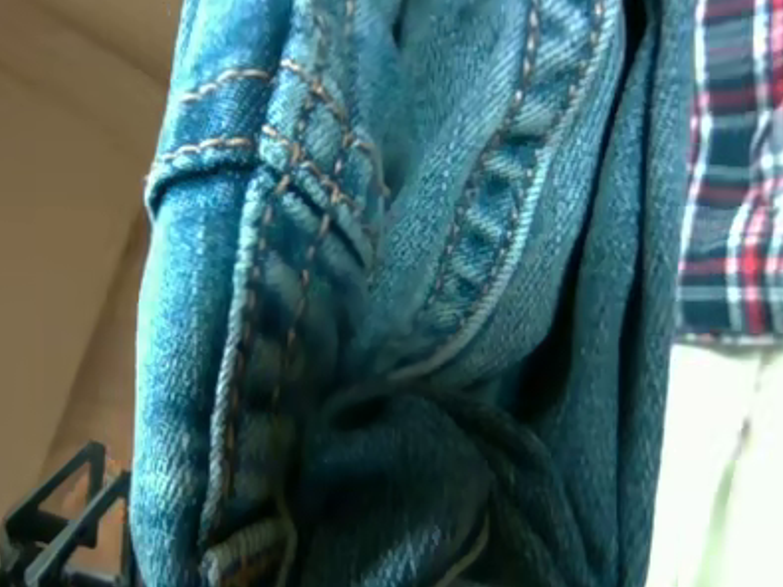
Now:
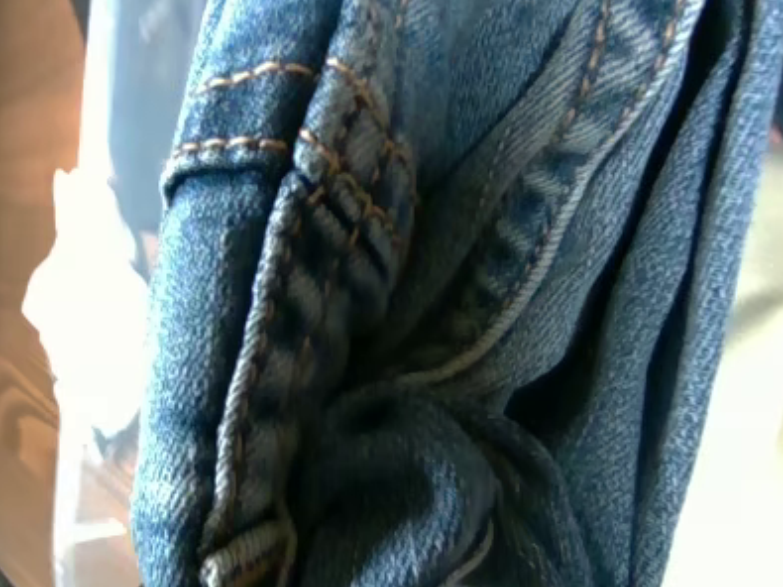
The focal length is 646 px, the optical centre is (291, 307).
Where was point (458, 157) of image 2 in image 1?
moved
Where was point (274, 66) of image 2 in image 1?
moved
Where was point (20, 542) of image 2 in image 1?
out of view
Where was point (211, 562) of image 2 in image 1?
on the gripper
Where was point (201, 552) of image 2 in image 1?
on the gripper
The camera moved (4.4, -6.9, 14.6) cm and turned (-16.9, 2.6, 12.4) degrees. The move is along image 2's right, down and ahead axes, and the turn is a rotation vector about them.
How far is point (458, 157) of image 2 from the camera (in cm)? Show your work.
Match in image 1: it moved, so can't triangulate
Estimated depth ~ 8.7 cm
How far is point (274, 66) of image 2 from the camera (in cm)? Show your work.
Match in image 1: it moved, so can't triangulate
Estimated depth ~ 6.8 cm
